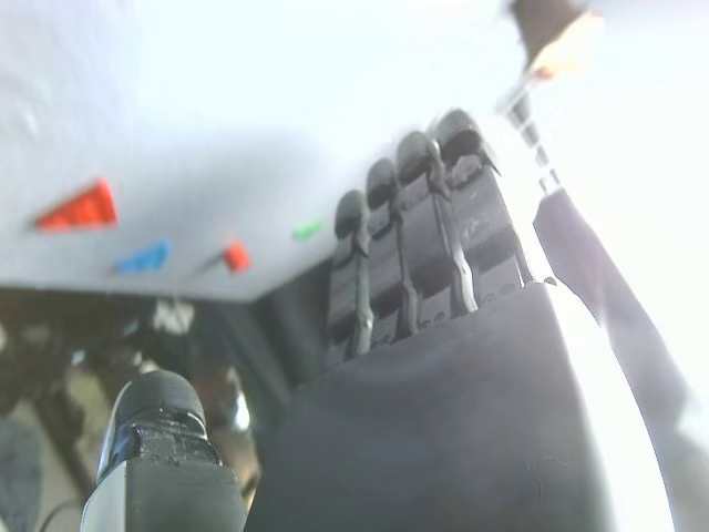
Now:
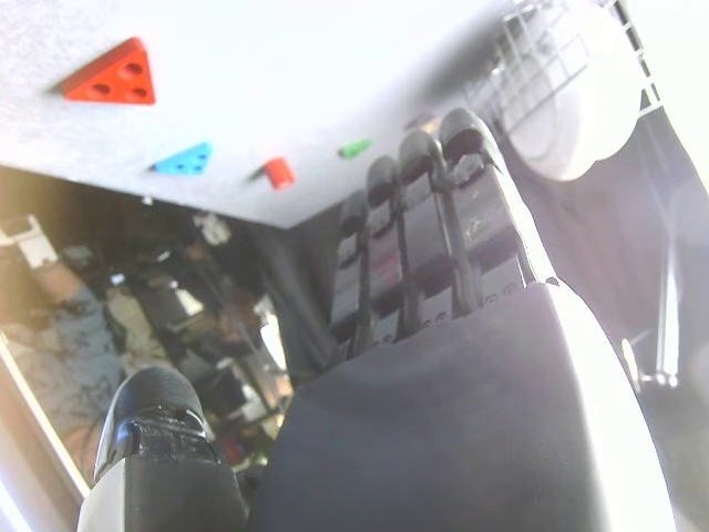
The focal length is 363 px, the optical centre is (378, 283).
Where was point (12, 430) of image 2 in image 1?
out of view
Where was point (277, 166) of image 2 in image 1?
[233, 251]
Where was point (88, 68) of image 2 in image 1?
[58, 206]
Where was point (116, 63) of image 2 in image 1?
[82, 198]
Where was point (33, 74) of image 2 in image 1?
[11, 216]
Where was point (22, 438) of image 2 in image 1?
out of view
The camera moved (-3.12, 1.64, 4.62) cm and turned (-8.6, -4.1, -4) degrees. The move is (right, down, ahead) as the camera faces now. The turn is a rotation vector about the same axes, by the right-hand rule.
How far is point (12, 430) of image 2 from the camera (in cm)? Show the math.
In image 1: out of view, so can't triangulate
Estimated depth ~ 37.9 cm
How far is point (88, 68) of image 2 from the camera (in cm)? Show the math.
In image 1: (58, 206)
Lens distortion: small
Corrected for the turn = (58, 206) rotated by (8.6, 4.1, 4) degrees = (96, 132)
Shift in y = 132 - 68 = 64 px
Pixels from centre = 132 - 283 = -151 px
Depth = (focal length * move down - pixels from centre * move ahead) / shift = (363 * 1.64 - (-151) * 4.62) / 64 = (595.32 - (-697.62)) / 64 = 1292.94 / 64 = 20.2 cm
